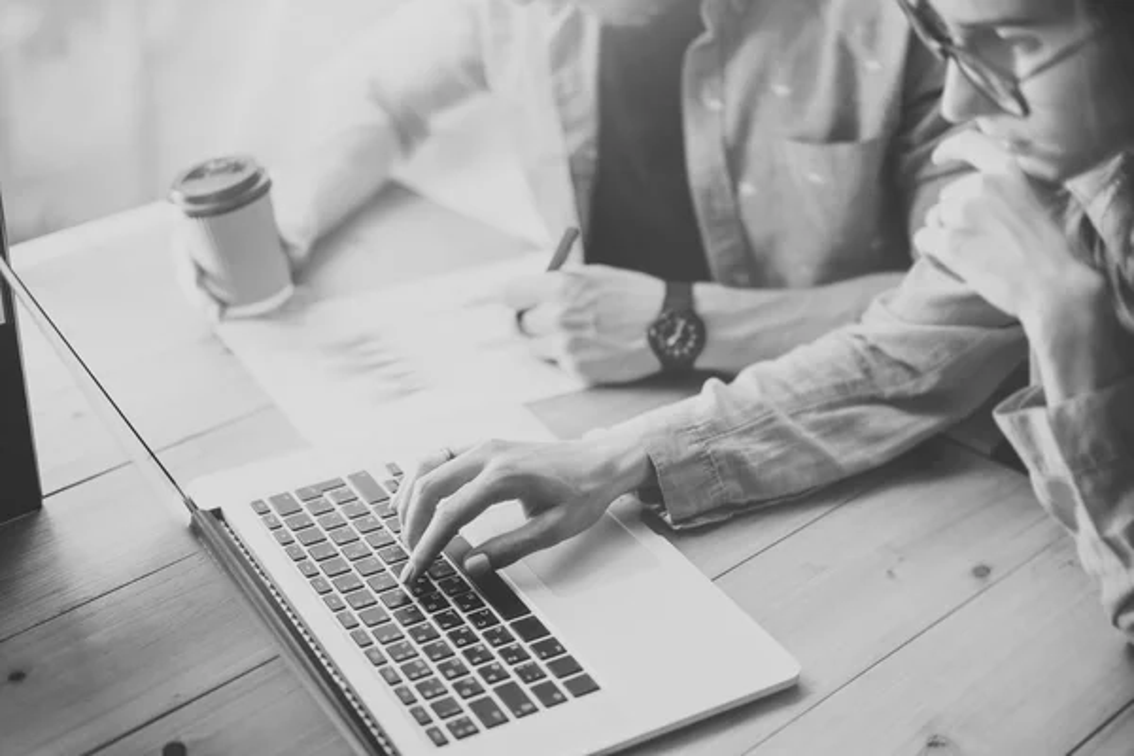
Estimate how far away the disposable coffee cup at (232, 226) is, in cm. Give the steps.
Opposite edges: (216, 156), (253, 316)
Actual size ≈ 13.6 cm
Size in pixels = √((253 − 216)² + (316 − 156)²) = 164 px
Focal length ≈ 1380 px
Depth = focal length × actual size ÷ size in pixels = 1380 × 13.6 ÷ 164 = 114.4 cm
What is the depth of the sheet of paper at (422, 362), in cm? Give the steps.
Opposite edges: (216, 330), (544, 262)
Actual size ≈ 26.9 cm
Size in pixels = √((544 − 216)² + (330 − 262)²) = 335 px
Depth = focal length × actual size ÷ size in pixels = 1380 × 26.9 ÷ 335 = 110.8 cm
